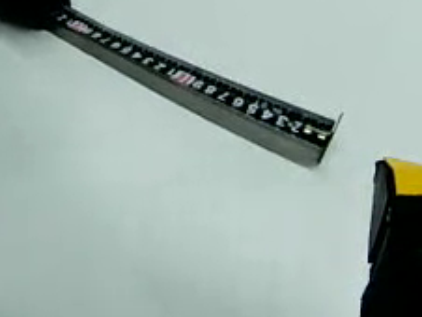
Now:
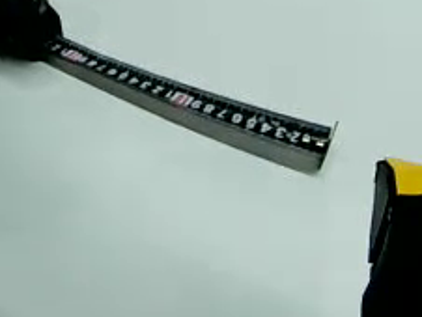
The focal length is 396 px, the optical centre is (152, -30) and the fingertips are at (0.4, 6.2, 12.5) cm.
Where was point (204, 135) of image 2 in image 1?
[204, 118]
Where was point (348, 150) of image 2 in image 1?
[350, 144]
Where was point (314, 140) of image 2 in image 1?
[316, 131]
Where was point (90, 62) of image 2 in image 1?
[95, 34]
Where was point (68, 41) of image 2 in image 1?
[74, 12]
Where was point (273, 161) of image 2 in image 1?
[273, 151]
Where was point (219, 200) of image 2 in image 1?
[212, 186]
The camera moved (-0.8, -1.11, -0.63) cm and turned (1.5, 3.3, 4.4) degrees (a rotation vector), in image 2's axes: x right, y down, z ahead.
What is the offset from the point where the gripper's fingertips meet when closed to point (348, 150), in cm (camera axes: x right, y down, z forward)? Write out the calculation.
Match in image 1: (350, 144)
Lens distortion: too large to triangulate
Depth by eye ~ 20.9 cm
Right of the camera ~ 12.3 cm
Down from the camera ~ 11.3 cm
Offset = (right, down, depth) - fingertips = (12.3, 11.3, 20.9) - (0.4, 6.2, 12.5) = (11.9, 5.1, 8.4) cm
Would closing now pinch that exact spot? no
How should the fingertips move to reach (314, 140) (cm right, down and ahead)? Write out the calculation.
Match in image 1: (316, 131)
Lens distortion: too large to triangulate
Depth by eye ~ 20.6 cm
Right of the camera ~ 9.6 cm
Down from the camera ~ 10.1 cm
Offset = (right, down, depth) - fingertips = (9.6, 10.1, 20.6) - (0.4, 6.2, 12.5) = (9.2, 3.9, 8.1) cm
Would closing now pinch that exact spot? no
